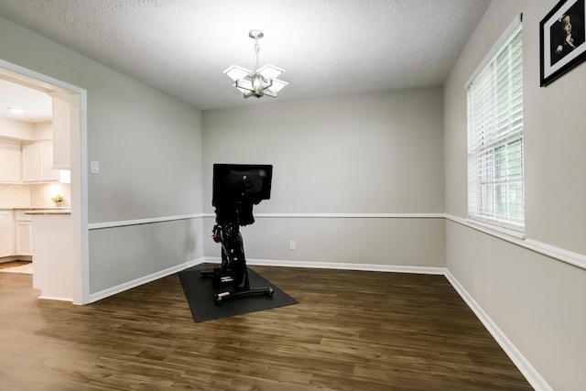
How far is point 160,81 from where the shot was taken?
3.44 metres

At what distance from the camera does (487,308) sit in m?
2.17

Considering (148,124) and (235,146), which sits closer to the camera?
(148,124)

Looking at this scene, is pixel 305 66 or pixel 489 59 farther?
pixel 305 66

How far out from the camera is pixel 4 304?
276cm

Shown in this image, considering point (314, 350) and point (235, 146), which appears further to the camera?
point (235, 146)

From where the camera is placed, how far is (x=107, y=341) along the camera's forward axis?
202cm

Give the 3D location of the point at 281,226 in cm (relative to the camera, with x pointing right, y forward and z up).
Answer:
(-17, 425, -46)

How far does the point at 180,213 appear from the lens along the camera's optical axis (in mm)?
4125

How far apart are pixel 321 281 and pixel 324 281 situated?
0.03 meters

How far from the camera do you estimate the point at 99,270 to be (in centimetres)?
288

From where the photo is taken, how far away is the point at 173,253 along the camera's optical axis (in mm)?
3957

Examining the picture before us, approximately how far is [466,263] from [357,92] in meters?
2.47

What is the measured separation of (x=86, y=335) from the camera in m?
2.11

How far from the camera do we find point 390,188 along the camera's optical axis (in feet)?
12.6

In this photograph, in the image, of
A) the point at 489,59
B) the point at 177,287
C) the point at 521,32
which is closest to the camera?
the point at 521,32

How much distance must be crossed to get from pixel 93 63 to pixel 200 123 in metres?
1.79

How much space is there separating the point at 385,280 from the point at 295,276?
3.61 feet

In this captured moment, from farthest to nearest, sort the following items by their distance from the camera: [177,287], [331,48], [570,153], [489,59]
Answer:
[177,287] > [331,48] > [489,59] > [570,153]

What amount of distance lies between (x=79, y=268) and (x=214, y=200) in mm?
1443

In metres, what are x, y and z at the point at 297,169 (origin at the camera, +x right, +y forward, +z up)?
(0.06, 4.18, 0.37)

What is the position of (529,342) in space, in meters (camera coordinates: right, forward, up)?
(1.28, 1.55, -0.80)

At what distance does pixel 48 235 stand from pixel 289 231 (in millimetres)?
2783
